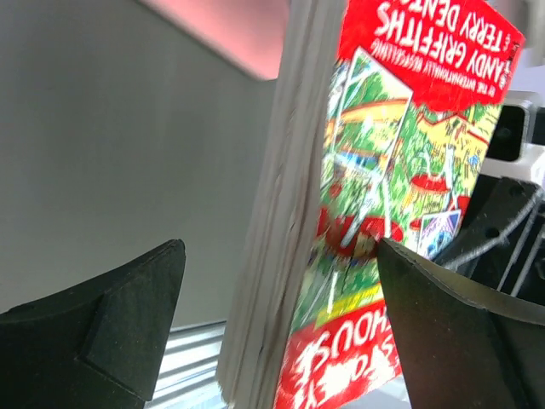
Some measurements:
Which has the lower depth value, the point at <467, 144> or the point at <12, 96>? the point at <467, 144>
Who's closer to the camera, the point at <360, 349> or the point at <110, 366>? the point at <110, 366>
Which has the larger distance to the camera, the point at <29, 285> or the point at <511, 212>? the point at <29, 285>
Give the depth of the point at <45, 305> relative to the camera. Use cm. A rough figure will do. approx. 8 cm
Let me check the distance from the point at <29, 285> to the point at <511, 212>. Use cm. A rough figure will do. approx. 39 cm
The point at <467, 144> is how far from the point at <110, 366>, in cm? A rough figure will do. approx. 18 cm
